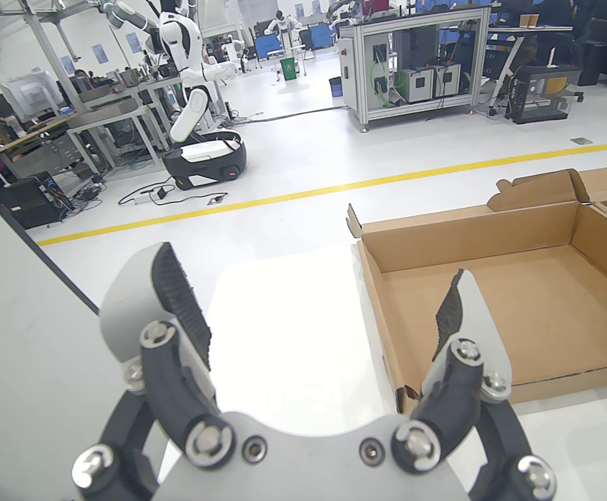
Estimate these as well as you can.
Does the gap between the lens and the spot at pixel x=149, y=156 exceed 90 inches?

Yes.

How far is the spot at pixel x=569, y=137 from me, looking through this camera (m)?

2.020 meters.

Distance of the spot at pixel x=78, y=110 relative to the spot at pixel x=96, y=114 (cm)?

44.5 centimeters.

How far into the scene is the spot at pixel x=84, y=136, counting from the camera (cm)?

326.5 centimeters.

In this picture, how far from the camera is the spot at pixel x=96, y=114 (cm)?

298.1 centimeters.

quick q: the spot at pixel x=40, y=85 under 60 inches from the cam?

No.

